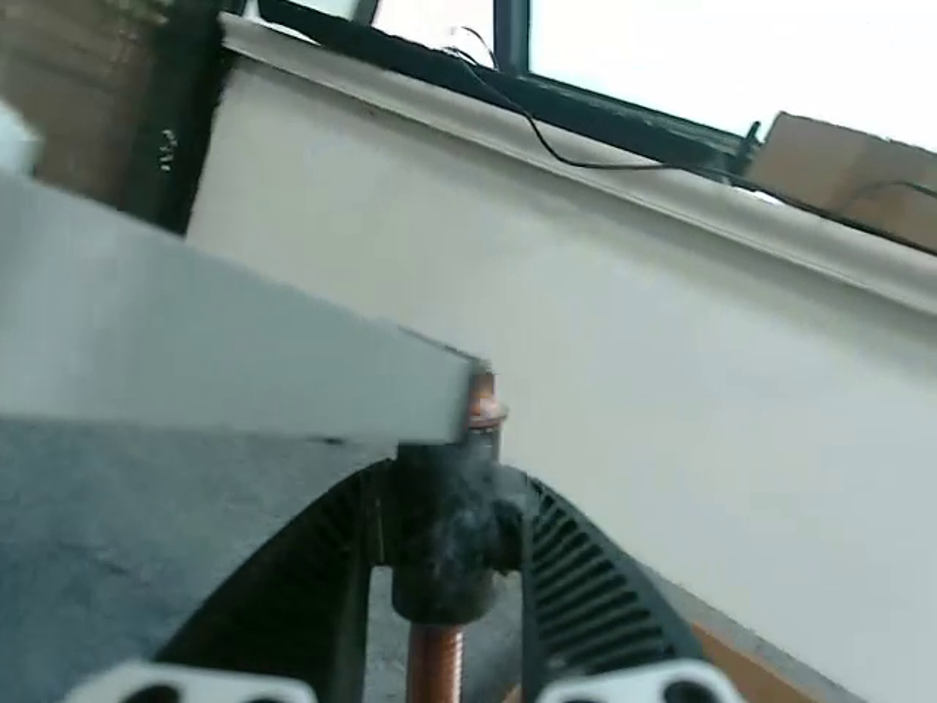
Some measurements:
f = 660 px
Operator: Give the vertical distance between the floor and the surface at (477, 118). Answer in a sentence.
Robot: Measured up from the floor, the surface at (477, 118) is at 0.261 m.
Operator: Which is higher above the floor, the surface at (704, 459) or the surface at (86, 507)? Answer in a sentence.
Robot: Of the surface at (704, 459) and the surface at (86, 507), the surface at (704, 459) is higher.
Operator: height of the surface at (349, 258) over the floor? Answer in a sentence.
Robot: Relative to the floor, the height of the surface at (349, 258) is 0.107 m.
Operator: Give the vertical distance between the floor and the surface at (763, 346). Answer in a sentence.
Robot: Relative to the floor, the height of the surface at (763, 346) is 0.183 m.
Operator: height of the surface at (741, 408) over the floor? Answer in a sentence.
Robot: Measured up from the floor, the surface at (741, 408) is at 0.138 m.
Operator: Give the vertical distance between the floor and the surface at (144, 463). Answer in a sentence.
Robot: Measured up from the floor, the surface at (144, 463) is at 0.000 m.
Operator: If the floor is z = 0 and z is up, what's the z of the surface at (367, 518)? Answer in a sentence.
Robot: Measured up from the floor, the surface at (367, 518) is at 0.170 m.
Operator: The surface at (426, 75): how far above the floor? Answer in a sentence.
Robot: The surface at (426, 75) is 0.283 m above the floor.
